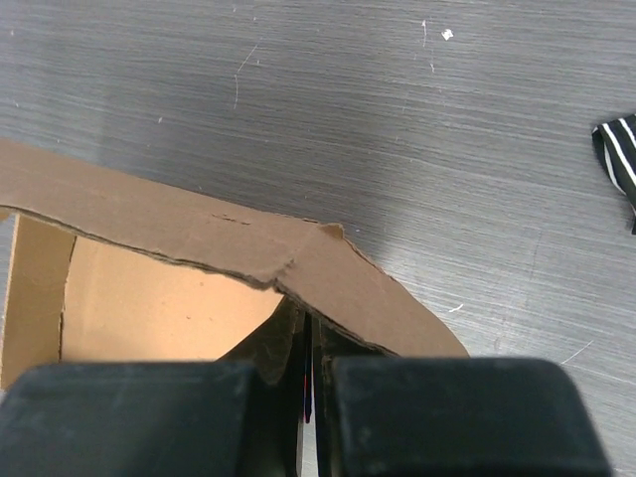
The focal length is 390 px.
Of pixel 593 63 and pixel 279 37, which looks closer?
pixel 593 63

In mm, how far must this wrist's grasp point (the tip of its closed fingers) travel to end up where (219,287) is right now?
223

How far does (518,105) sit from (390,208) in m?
0.12

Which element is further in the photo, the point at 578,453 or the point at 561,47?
the point at 561,47

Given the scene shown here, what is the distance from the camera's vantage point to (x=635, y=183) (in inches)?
9.93

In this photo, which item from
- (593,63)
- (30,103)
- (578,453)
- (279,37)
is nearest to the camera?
(578,453)

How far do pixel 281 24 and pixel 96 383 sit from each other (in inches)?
13.68

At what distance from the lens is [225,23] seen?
336 millimetres

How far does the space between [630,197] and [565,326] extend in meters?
0.10

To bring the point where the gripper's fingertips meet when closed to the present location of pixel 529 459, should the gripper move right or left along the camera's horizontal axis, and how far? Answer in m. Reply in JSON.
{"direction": "right", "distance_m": 0.019}

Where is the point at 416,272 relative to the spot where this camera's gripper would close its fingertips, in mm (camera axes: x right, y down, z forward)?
(88, 7, 173)

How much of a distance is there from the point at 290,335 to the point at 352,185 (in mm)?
246

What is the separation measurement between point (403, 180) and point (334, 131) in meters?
0.07

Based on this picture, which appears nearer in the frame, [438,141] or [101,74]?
[438,141]

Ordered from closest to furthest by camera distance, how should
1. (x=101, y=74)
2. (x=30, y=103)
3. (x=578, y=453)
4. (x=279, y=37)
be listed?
1. (x=578, y=453)
2. (x=279, y=37)
3. (x=101, y=74)
4. (x=30, y=103)

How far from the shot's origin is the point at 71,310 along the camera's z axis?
39.8 cm

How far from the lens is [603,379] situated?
293 millimetres

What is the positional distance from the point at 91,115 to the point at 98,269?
15.7 centimetres

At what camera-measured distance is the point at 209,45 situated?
0.34m

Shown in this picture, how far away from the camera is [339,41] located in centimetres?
31.1

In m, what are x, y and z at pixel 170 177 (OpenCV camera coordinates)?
(-0.138, -0.064, 0.377)

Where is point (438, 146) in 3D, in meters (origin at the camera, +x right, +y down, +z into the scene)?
(0.098, -0.075, 0.301)

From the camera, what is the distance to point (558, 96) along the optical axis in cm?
27.3

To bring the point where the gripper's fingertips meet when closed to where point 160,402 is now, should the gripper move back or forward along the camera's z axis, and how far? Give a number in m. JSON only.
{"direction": "back", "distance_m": 0.117}

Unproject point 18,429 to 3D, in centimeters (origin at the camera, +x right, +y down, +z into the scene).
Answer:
(-2.4, 1.5, 3.1)

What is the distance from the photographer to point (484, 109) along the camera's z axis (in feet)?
0.94

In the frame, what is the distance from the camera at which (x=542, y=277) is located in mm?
295
